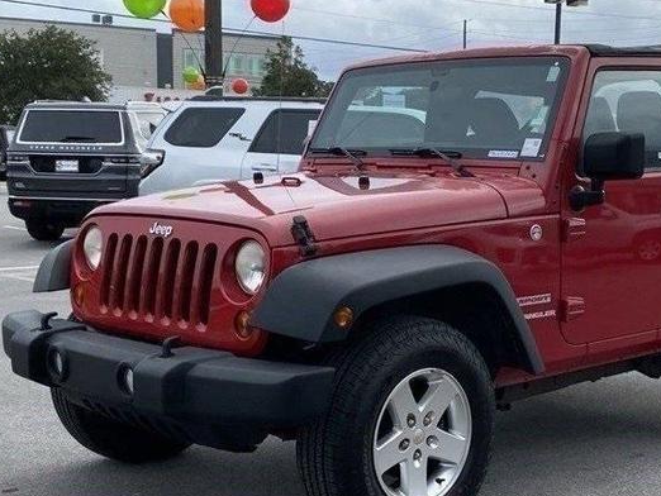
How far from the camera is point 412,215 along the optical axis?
4.14m

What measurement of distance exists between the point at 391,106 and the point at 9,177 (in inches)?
414

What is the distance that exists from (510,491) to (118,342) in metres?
1.77

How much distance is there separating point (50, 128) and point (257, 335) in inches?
463

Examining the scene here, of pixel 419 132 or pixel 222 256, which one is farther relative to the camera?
pixel 419 132

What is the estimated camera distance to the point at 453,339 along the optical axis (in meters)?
4.06

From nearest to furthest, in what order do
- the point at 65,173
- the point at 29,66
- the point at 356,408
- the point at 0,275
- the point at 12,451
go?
the point at 356,408, the point at 12,451, the point at 0,275, the point at 65,173, the point at 29,66

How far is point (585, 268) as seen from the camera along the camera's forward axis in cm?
463

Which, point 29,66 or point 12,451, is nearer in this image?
point 12,451

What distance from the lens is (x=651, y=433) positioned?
5681mm

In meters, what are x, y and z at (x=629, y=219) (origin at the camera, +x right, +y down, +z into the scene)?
(1.29, -0.12, 4.82)

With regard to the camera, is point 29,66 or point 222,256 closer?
point 222,256

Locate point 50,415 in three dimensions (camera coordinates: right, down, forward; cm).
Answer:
(-147, 89, 611)

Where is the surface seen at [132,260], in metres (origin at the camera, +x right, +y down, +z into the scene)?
(-0.73, 0.05, 4.28)

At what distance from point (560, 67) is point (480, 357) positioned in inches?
54.5

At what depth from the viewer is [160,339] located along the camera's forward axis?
13.6 ft

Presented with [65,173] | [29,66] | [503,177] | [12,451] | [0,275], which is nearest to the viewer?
[503,177]

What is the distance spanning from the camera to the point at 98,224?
456 cm

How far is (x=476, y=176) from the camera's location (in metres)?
4.65

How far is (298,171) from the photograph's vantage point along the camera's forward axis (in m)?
5.42

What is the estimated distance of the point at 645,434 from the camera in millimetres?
5657

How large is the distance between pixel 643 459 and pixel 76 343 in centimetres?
266

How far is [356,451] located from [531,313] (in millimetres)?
1052
